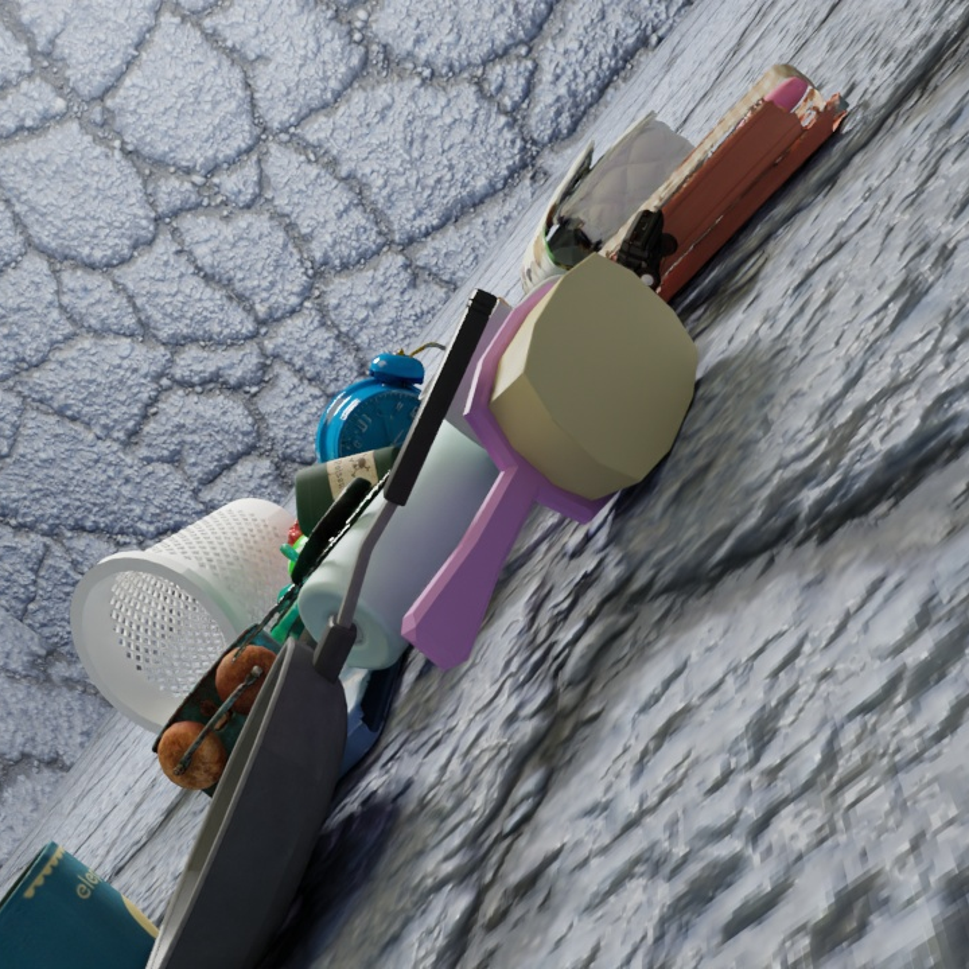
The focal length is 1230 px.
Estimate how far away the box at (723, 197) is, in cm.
72.2
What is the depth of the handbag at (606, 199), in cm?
96.3
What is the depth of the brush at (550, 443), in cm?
53.7
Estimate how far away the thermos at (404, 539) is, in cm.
72.4
